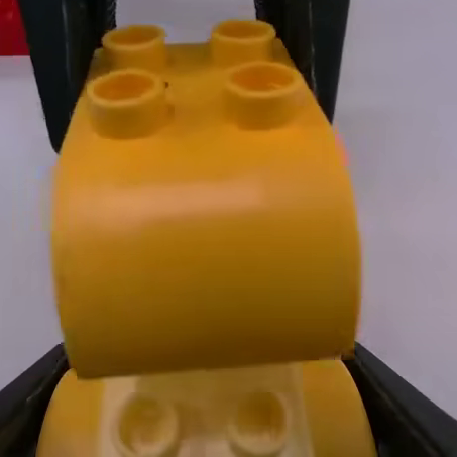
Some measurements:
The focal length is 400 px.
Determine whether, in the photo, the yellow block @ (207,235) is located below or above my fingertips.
above
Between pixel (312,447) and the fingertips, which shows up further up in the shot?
the fingertips
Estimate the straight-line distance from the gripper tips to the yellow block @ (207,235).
0.060 metres
